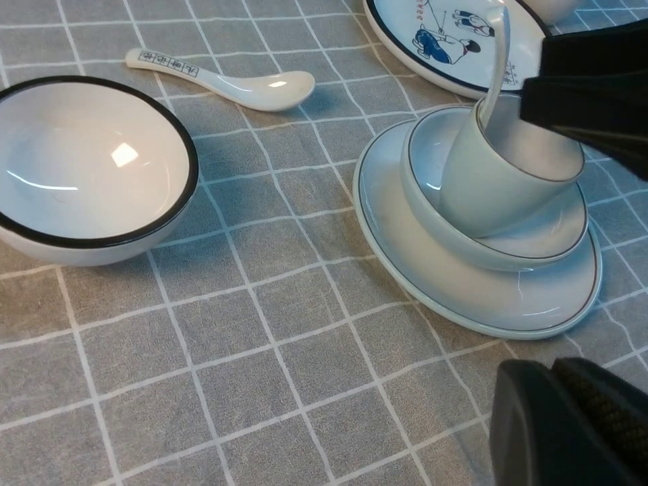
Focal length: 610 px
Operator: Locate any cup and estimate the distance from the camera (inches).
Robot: x=482, y=183, 14.2 inches
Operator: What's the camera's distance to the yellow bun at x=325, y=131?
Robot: not in view
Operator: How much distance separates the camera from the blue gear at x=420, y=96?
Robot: blue gear not found
